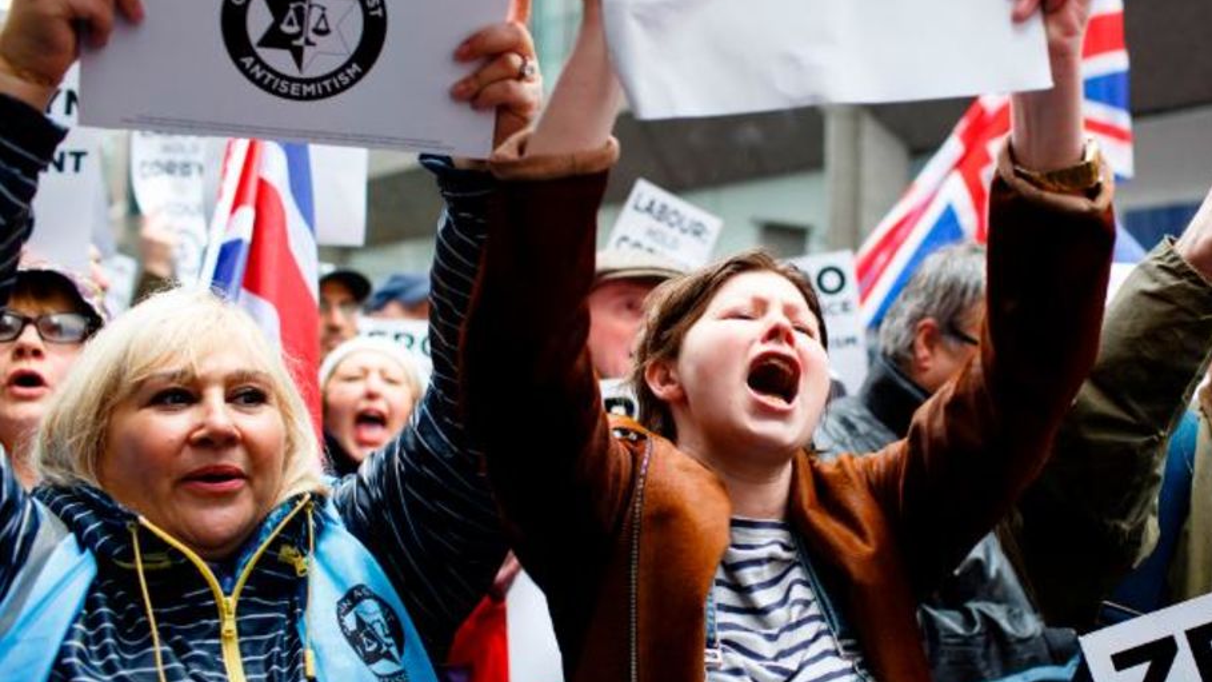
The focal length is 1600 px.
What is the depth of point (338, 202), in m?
4.605
